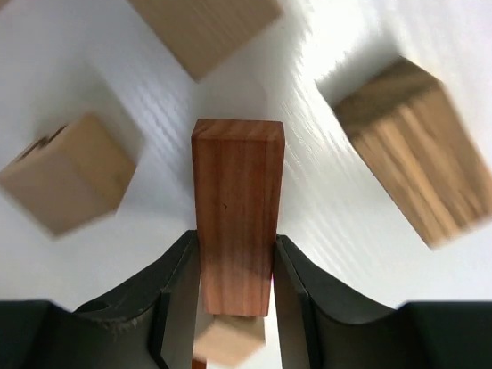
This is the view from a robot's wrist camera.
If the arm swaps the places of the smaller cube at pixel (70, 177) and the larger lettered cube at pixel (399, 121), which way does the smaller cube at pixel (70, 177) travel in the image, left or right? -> right
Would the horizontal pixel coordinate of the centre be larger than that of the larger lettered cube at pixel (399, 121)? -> no
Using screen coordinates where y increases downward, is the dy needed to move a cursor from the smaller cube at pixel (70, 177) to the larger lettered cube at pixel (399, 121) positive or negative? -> negative
